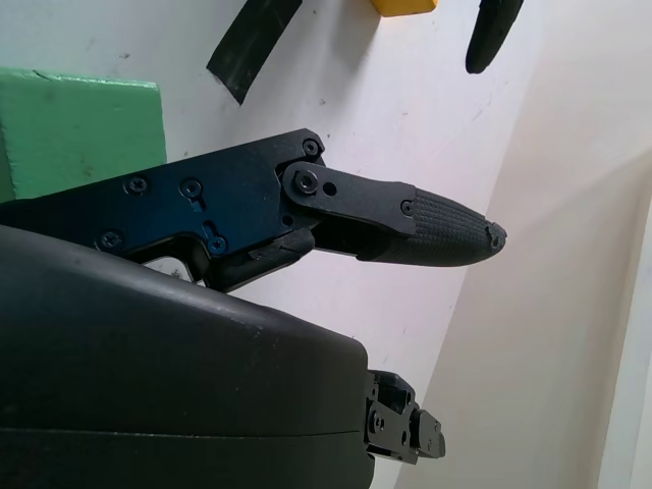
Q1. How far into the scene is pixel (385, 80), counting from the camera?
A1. about 34.8 cm

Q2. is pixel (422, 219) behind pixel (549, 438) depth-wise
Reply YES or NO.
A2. NO

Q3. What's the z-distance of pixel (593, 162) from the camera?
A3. about 89.4 cm

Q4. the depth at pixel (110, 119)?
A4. about 12.5 cm

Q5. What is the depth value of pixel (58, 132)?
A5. about 11.4 cm

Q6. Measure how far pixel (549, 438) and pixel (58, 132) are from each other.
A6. about 87.2 cm

